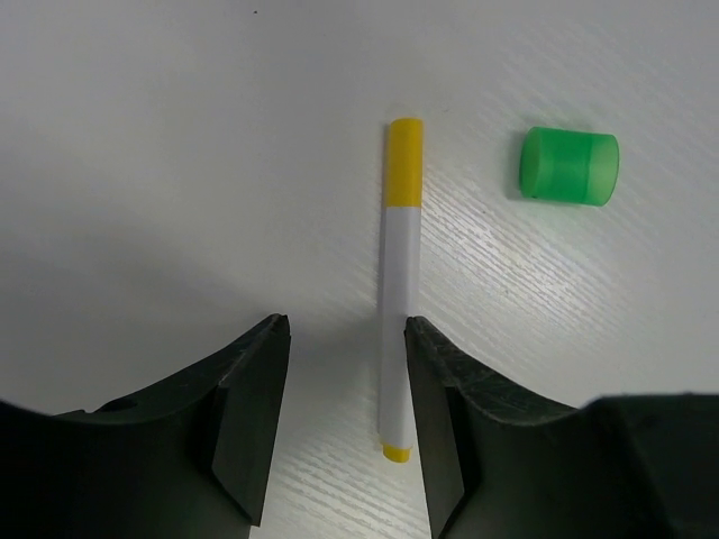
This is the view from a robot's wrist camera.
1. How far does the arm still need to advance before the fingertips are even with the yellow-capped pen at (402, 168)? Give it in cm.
Approximately 4.6 centimetres.
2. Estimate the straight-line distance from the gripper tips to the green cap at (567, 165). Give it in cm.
Close to 9.6 centimetres.
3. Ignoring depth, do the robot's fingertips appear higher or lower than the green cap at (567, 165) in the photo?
The robot's fingertips are lower in the photo.
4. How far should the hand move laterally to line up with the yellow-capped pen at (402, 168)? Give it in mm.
20 millimetres to the right.
